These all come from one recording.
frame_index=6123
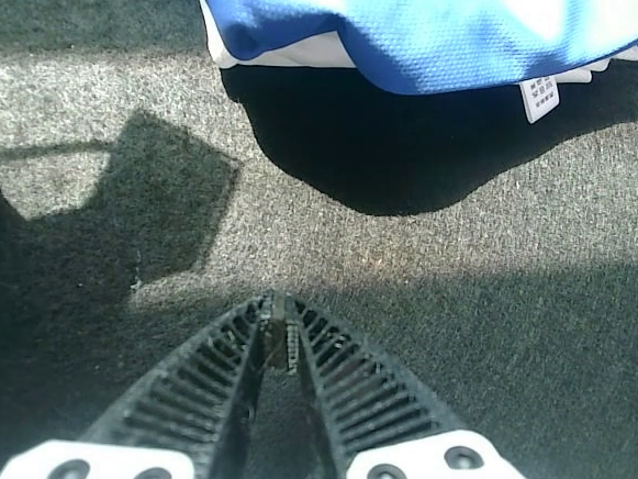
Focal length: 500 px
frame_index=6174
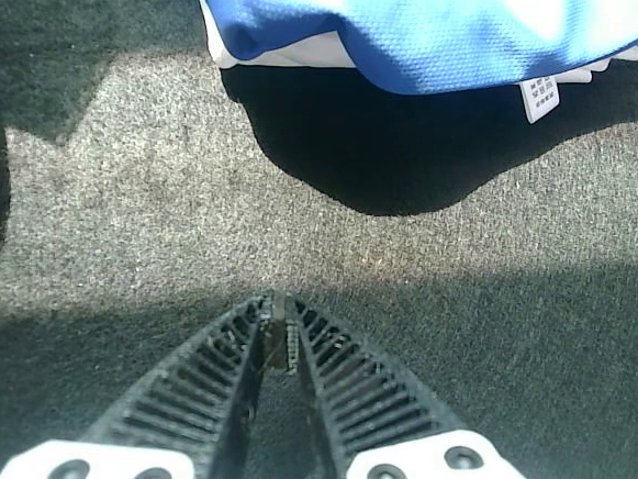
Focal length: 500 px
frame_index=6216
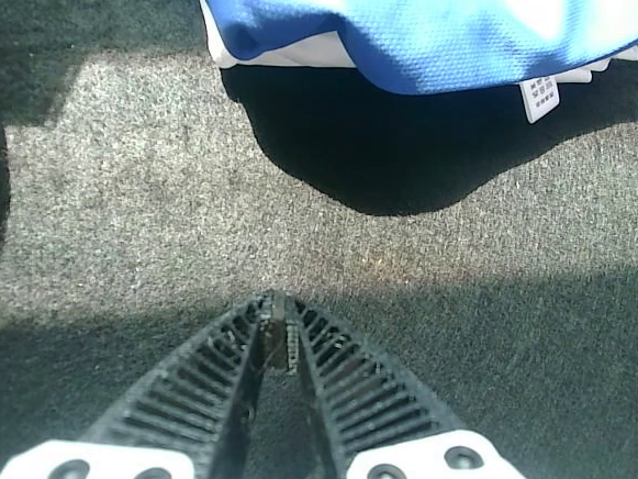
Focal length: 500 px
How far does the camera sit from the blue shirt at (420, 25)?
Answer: 134 mm.
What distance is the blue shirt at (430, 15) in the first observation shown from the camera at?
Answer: 136 mm.
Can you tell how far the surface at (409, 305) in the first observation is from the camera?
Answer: 171 mm.
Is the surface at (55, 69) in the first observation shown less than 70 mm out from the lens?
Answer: Nope.
